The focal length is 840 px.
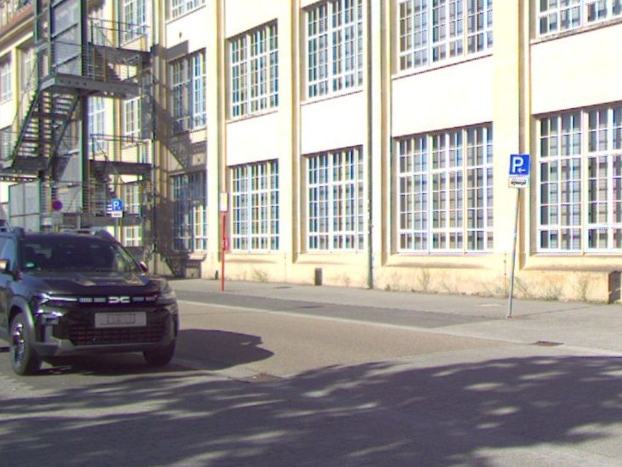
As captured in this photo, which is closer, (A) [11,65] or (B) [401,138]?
(B) [401,138]

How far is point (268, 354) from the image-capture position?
1141 cm

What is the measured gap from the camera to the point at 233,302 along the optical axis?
2119cm

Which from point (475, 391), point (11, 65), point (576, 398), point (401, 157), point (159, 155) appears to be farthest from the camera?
point (11, 65)

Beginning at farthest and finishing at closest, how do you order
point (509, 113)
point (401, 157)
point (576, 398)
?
point (401, 157)
point (509, 113)
point (576, 398)

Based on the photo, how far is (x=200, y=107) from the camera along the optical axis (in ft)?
130

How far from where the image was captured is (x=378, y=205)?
26885 millimetres

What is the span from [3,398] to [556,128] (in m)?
16.3

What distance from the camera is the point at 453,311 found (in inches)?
675

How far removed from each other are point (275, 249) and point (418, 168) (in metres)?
8.54

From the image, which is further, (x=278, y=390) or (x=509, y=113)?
(x=509, y=113)

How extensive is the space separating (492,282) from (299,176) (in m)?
11.7

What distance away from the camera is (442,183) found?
2499cm

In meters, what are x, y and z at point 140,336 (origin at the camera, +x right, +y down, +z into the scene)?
(-2.02, 1.21, 10.64)

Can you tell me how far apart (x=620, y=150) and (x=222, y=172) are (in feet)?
67.8

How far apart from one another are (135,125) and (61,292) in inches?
1452

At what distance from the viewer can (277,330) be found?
14061mm

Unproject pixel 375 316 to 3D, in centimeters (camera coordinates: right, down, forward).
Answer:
(131, 160, 1689)

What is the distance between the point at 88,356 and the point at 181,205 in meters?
29.7

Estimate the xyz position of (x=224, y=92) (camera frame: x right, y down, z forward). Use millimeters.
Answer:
(-3560, -5779, 37311)

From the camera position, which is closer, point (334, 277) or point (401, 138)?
point (401, 138)

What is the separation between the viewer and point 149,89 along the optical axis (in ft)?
139

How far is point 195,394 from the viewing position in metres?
8.64
